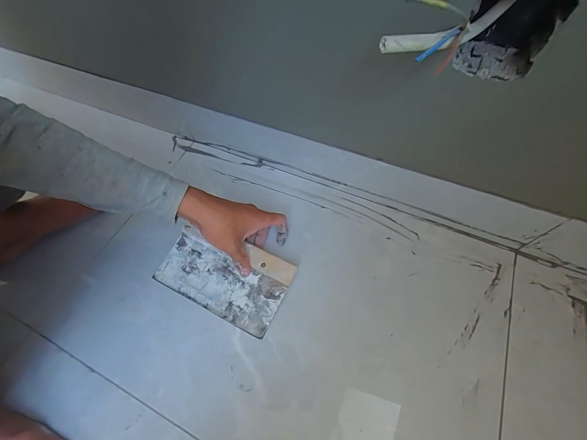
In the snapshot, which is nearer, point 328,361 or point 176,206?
point 176,206

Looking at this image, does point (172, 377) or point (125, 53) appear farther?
point (125, 53)

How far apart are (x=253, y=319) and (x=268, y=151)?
28.2 cm

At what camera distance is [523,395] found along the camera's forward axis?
32.6cm

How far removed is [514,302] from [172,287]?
494mm

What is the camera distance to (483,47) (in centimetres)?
26.3

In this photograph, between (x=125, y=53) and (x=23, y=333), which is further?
(x=125, y=53)

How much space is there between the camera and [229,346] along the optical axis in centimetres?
36.9

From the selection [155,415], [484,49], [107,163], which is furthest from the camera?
[155,415]

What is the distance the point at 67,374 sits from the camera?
363mm

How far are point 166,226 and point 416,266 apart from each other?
1.329ft

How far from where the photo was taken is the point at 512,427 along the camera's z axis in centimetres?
31.2

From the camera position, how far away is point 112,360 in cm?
36.9

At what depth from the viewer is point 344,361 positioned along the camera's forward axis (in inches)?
13.90

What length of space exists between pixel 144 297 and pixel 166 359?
0.099 metres

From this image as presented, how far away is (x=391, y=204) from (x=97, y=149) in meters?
0.414

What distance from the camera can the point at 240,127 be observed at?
46.2cm

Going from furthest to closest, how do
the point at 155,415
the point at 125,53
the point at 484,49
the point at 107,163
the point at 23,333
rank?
the point at 125,53, the point at 23,333, the point at 155,415, the point at 107,163, the point at 484,49

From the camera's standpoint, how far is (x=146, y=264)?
0.441m

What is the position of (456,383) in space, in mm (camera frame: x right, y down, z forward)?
(200, 200, 335)

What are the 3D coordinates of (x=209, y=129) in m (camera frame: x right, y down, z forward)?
(-0.159, -0.171, 0.513)

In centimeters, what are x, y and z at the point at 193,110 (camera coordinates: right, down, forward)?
(-17.8, -19.5, 48.4)

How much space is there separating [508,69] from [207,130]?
450 millimetres
